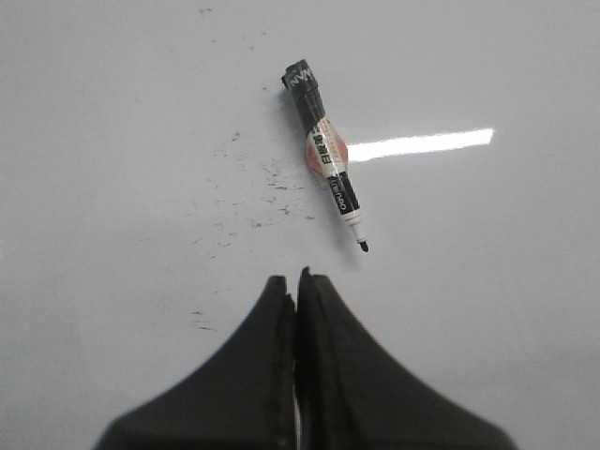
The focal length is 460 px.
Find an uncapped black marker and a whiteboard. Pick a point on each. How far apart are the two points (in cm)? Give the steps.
Uncapped black marker: at (328, 159), depth: about 31.2 cm
Whiteboard: at (113, 141), depth: about 34.1 cm
Gap across the image: about 15.8 cm
Depth gap = 34.1 - 31.2 = 2.9 cm
Total distance = sqrt(gap across the image^2 + depth gap^2) = sqrt(15.8^2 + 2.9^2) = 16.1 cm
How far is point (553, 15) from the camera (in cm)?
32.8
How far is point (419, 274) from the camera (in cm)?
34.0
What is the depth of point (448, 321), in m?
0.340
